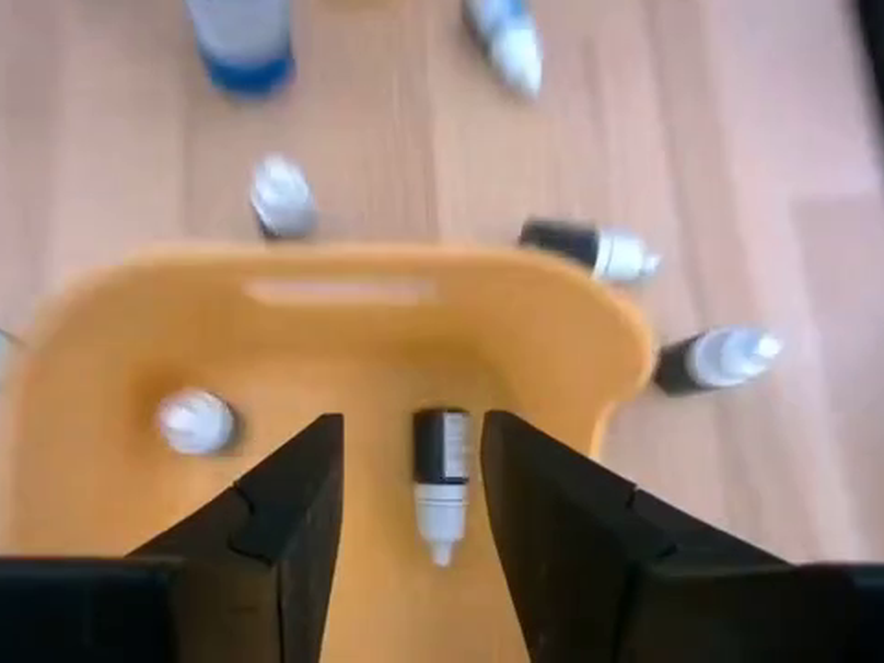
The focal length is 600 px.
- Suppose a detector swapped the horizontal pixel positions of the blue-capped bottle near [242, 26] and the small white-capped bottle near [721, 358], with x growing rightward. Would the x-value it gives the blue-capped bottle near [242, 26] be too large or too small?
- Too large
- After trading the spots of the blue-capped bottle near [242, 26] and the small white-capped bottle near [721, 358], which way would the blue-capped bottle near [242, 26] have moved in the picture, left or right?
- Right
